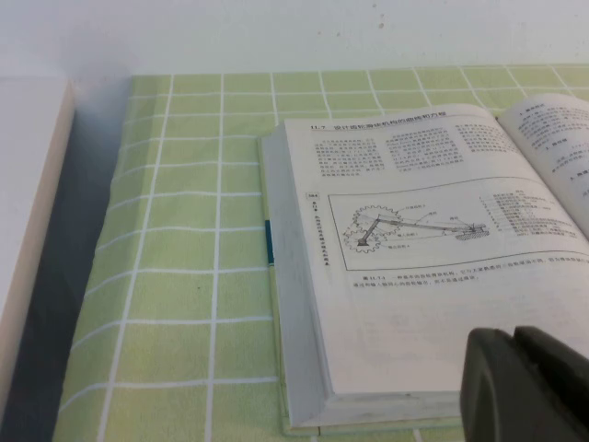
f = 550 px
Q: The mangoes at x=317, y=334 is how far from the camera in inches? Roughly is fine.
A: I can't see the mangoes here.
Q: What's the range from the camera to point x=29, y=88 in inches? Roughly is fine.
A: approximately 21 inches
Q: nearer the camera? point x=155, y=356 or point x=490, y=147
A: point x=155, y=356
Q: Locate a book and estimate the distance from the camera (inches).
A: x=414, y=230, 14 inches
